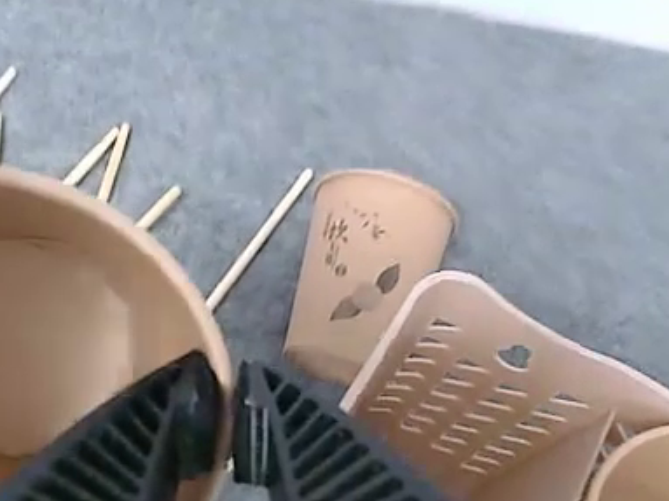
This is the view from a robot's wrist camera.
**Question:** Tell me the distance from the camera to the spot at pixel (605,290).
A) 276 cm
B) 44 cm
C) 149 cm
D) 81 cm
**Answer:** B) 44 cm

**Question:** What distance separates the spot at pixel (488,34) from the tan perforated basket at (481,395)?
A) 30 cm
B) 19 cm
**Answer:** A) 30 cm

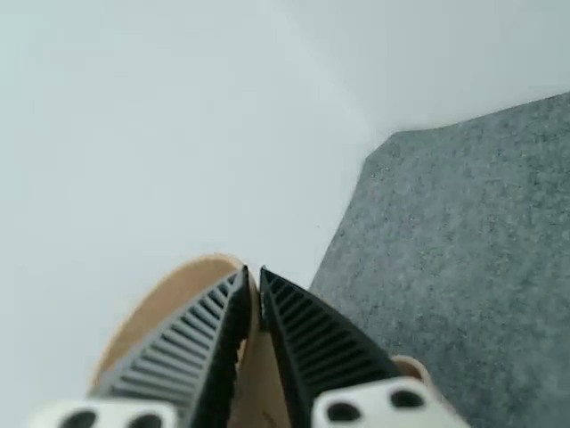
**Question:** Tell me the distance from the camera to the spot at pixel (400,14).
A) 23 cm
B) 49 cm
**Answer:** B) 49 cm

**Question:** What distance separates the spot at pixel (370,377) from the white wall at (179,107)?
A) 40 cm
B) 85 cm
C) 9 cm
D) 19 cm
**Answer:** A) 40 cm

